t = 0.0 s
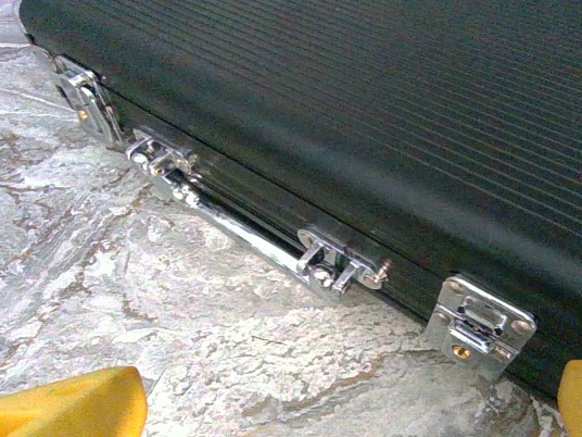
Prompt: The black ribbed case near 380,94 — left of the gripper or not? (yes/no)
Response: no

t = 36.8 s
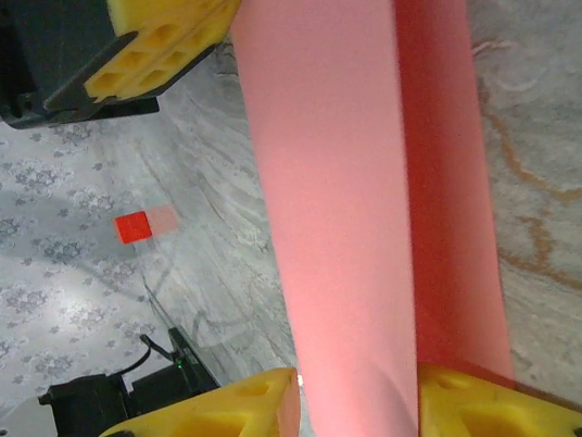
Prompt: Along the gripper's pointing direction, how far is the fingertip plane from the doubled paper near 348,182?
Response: 1.4 inches

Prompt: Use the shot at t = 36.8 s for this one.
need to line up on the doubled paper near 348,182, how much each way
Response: left 0.0 inches, up 1.4 inches

